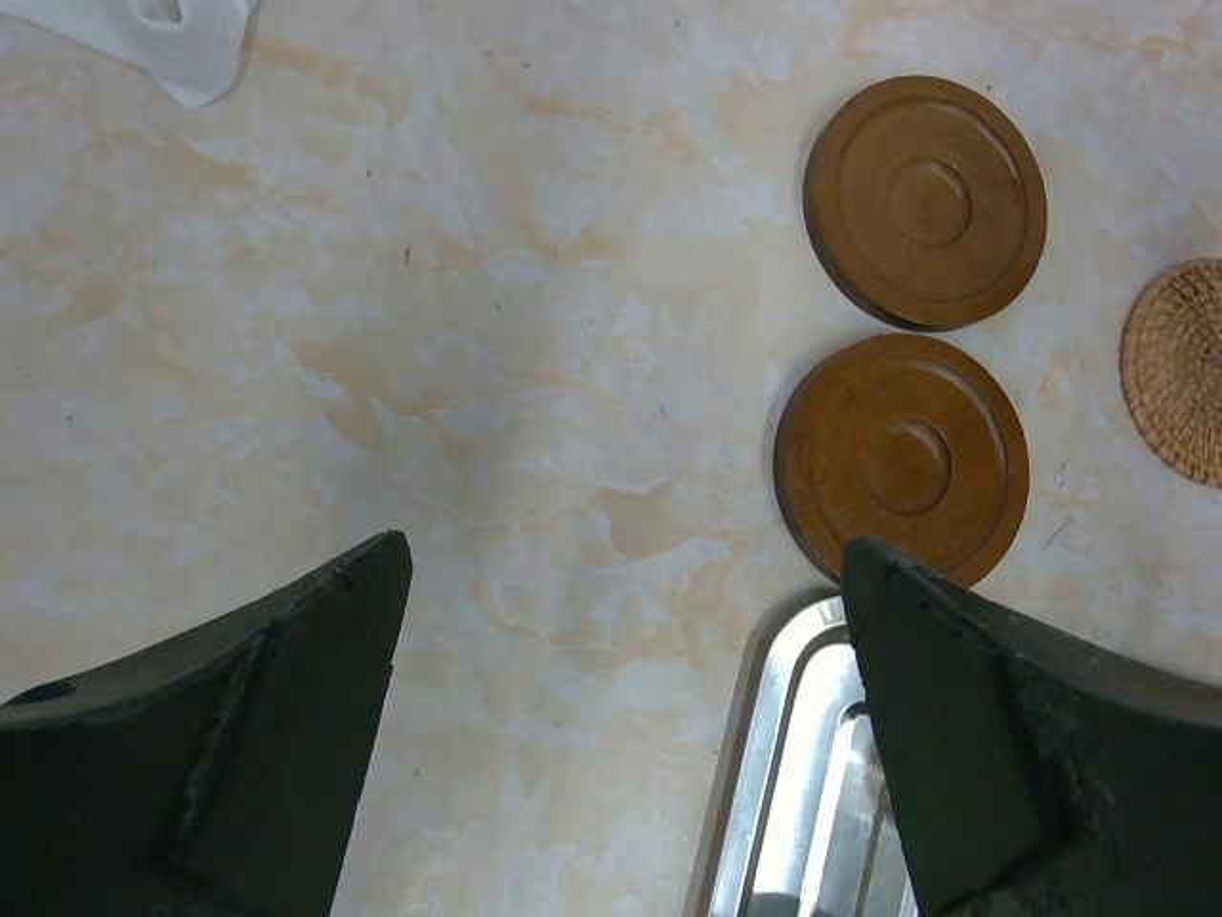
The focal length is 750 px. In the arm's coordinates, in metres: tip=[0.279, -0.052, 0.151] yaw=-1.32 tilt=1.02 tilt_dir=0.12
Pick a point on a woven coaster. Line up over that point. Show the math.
Woven coaster: at (1173, 329)
Where the gripper would land: (559, 560)
Error right in the image ~ 0.280 m
Error up in the image ~ 0.104 m
Image right, in the arm's axes = (cos(yaw), sin(yaw)) = (cos(-1.32), sin(-1.32)) = (0.248, -0.969)
Image up, in the arm's axes = (-sin(yaw), cos(yaw)) = (0.969, 0.248)
Move = error right * image right + error up * image up = 0.280 * (0.248, -0.969) + 0.104 * (0.969, 0.248) = (0.170, -0.246) m
New position = tip + move = (0.279, -0.052) + (0.170, -0.246) = (0.449, -0.298) m
Length of the move = sqrt(0.170**2 + (-0.246)**2) = 0.299 m
Lined up before moving (within 0.02 m)? 0.299 >= 0.02, so no
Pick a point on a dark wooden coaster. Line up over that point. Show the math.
Dark wooden coaster: at (902, 447)
Where the gripper would land: (559, 560)
Error right in the image ~ 0.140 m
Error up in the image ~ 0.046 m
Image right, in the arm's axes = (cos(yaw), sin(yaw)) = (cos(-1.32), sin(-1.32)) = (0.248, -0.969)
Image up, in the arm's axes = (-sin(yaw), cos(yaw)) = (0.969, 0.248)
Move = error right * image right + error up * image up = 0.140 * (0.248, -0.969) + 0.046 * (0.969, 0.248) = (0.079, -0.124) m
New position = tip + move = (0.279, -0.052) + (0.079, -0.124) = (0.358, -0.176) m
Length of the move = sqrt(0.079**2 + (-0.124)**2) = 0.147 m
Lined up before moving (within 0.02 m)? 0.147 >= 0.02, so no
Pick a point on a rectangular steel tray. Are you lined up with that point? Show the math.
Rectangular steel tray: at (799, 841)
Where the gripper would land: (559, 560)
Error right in the image ~ 0.094 m
Error up in the image ~ -0.109 m
Image right, in the arm's axes = (cos(yaw), sin(yaw)) = (cos(-1.32), sin(-1.32)) = (0.248, -0.969)
Image up, in the arm's axes = (-sin(yaw), cos(yaw)) = (0.969, 0.248)
Move = error right * image right + error up * image up = 0.094 * (0.248, -0.969) + (-0.109) * (0.969, 0.248) = (-0.082, -0.118) m
New position = tip + move = (0.279, -0.052) + (-0.082, -0.118) = (0.197, -0.170) m
Length of the move = sqrt((-0.082)**2 + (-0.118)**2) = 0.144 m
Lined up (within 0.02 m)? 0.144 >= 0.02, so no
